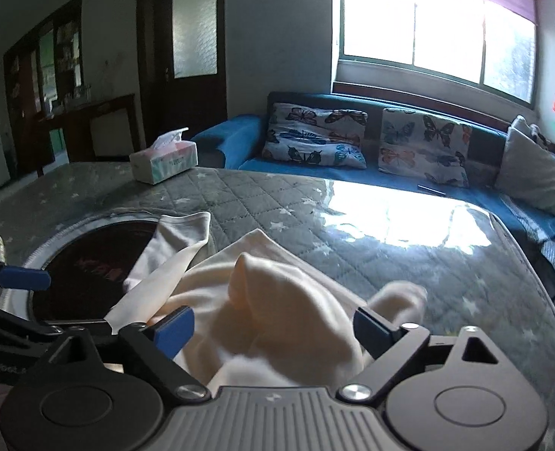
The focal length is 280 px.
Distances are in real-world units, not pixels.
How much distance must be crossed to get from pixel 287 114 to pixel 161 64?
4.743ft

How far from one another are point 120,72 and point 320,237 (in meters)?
2.64

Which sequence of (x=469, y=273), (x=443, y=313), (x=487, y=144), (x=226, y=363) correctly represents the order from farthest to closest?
(x=487, y=144) > (x=469, y=273) > (x=443, y=313) > (x=226, y=363)

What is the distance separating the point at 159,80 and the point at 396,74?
83.47 inches

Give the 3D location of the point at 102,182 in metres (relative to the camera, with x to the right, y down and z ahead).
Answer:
(-0.394, -0.103, 0.543)

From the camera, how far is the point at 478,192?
54.72 inches

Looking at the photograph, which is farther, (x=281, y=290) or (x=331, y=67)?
(x=331, y=67)

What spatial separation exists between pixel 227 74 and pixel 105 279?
6.551 feet

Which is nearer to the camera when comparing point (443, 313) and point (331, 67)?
point (443, 313)

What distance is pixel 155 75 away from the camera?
215.3 cm

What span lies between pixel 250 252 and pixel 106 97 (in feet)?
9.02

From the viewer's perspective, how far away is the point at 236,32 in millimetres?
1690

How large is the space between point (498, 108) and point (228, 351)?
289.1 cm

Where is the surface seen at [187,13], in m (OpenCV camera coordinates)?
(-0.812, -1.974, 1.945)

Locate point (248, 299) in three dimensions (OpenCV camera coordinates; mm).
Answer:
(-23, 59, 221)

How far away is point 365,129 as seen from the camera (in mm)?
1642

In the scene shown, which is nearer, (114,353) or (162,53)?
(114,353)

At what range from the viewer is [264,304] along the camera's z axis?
0.711 ft

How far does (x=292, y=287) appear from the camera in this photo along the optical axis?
8.51 inches

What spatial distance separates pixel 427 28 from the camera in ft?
5.96

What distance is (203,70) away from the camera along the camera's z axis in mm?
2226

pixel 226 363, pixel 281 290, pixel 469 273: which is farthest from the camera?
pixel 469 273

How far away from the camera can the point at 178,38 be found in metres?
2.09
